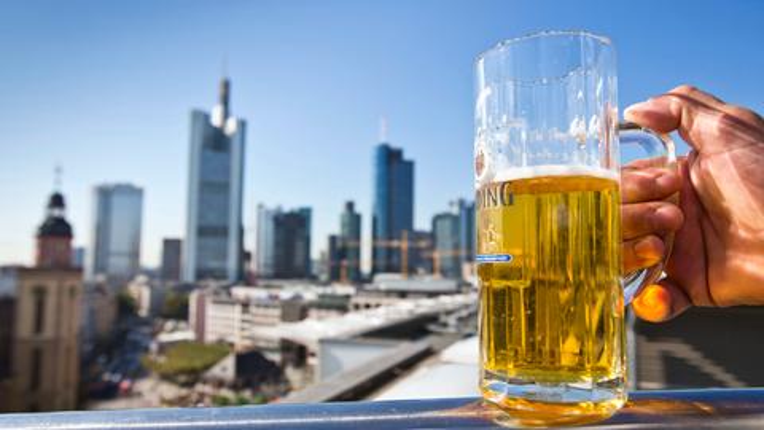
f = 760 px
So how much further back is the mug handle near (x=654, y=160) than the point at (x=608, y=336), then (centimetres)? Number only.
Answer: 7.1
So how much further back is the point at (x=693, y=285) than the beer foam head near (x=545, y=172), then (centimetres)? Number only.
Answer: 8.8
So how much further back is the point at (x=752, y=271) than the beer mug near (x=554, y=226), then (centimetres)? Number only.
Answer: 7.2
